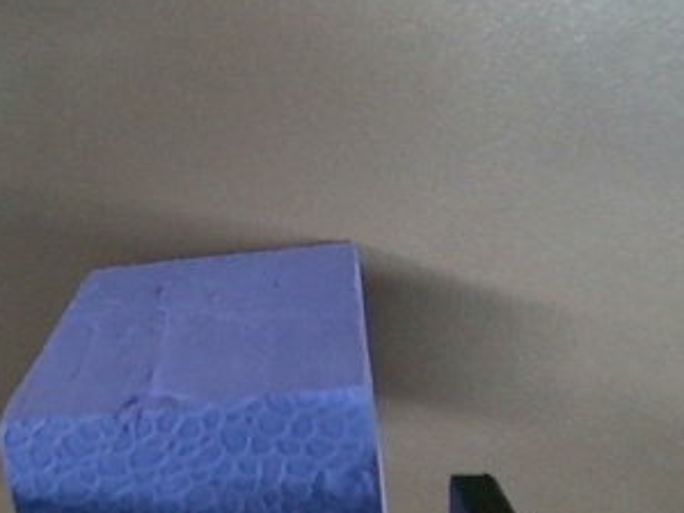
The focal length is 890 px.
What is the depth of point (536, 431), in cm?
19.6
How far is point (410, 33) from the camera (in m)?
0.174
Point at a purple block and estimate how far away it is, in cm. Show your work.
Position in the image: (191, 424)
Edge pixels: (17, 504), (378, 465)
Apparent size = √((378 − 17)² + (504 − 465)²) = 363 px
True size ≈ 5.7 cm
Distance = focal length × true size / apparent size = 890 × 5.7 / 363 = 14.0 cm
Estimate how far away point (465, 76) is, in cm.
17.6
